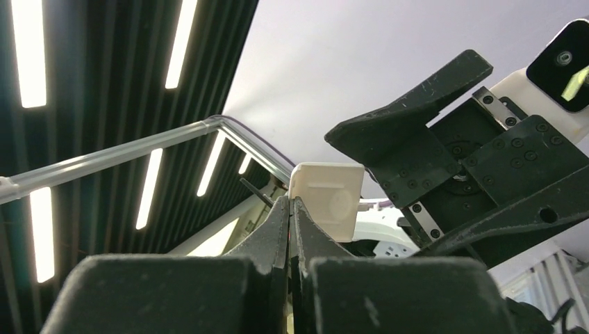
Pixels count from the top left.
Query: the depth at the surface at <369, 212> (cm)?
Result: roughly 44.1 cm
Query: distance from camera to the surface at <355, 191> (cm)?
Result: roughly 14.8 cm
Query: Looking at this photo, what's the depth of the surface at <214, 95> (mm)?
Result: roughly 2841 mm
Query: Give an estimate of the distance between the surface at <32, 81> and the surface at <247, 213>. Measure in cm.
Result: roughly 407.8 cm
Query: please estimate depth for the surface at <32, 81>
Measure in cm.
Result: roughly 166.5 cm
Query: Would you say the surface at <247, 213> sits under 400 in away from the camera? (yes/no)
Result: yes
